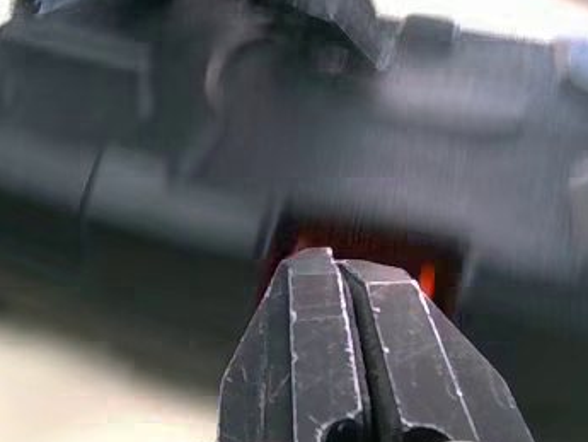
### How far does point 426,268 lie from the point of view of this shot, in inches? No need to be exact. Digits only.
5

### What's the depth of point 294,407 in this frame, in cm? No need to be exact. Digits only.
6

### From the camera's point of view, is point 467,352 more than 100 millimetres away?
Nope

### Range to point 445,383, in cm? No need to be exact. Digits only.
6

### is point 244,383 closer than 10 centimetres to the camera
Yep

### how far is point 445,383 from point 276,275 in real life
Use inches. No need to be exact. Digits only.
1

